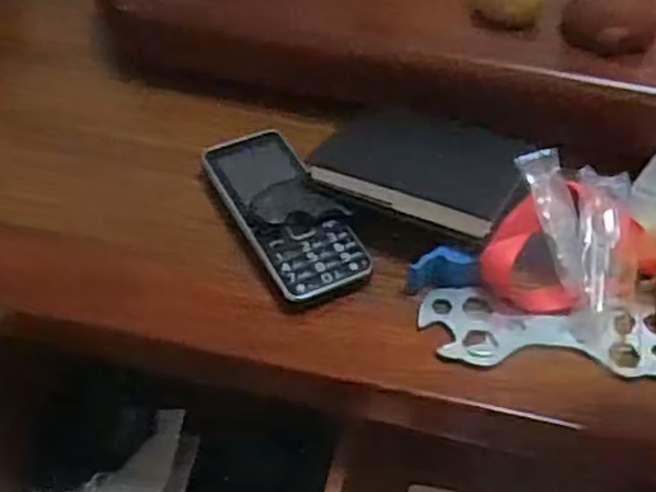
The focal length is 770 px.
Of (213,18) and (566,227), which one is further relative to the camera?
(213,18)

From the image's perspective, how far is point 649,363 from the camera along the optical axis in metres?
0.376

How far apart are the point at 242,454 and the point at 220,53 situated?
1.033 feet

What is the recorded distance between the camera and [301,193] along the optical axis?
1.397 ft

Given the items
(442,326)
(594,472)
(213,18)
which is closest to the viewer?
(442,326)

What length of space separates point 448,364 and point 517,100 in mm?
190

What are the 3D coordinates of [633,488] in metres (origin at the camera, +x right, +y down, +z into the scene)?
(0.186, 0.148, 0.463)

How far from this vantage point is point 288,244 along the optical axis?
0.409m

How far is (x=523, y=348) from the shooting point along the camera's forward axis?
15.03 inches

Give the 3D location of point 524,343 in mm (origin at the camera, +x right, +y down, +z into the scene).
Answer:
(98, 49, 383)

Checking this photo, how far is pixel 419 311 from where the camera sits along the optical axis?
0.396 m

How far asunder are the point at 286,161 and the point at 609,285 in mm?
188

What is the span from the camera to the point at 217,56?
0.519 metres

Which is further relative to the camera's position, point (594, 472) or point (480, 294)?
point (594, 472)

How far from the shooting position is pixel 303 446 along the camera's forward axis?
635mm

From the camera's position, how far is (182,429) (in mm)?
599

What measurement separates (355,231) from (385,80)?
0.133 meters

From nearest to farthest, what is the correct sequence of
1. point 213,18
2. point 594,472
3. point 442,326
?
point 442,326, point 594,472, point 213,18

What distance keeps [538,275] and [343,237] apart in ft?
0.347

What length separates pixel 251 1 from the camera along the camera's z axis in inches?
20.80

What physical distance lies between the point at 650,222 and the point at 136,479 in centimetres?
41.3

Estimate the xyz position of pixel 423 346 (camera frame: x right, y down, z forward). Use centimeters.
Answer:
(4.8, 5.1, 38.5)

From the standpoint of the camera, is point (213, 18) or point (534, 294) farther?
point (213, 18)
